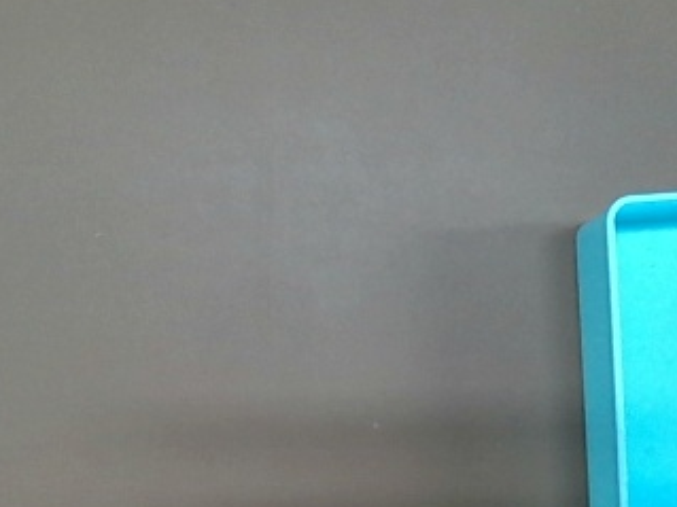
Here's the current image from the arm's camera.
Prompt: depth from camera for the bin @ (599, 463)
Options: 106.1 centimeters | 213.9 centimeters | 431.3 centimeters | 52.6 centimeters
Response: 52.6 centimeters

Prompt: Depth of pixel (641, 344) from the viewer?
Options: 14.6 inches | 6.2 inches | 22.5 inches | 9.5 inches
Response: 22.5 inches

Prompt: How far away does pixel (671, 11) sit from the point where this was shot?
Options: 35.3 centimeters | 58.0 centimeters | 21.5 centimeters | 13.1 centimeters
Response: 58.0 centimeters

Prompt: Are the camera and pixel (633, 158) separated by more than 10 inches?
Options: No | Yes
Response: Yes

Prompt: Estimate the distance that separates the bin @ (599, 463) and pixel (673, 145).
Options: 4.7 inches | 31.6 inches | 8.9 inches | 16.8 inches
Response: 8.9 inches

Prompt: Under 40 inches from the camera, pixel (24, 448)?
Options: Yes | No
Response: Yes

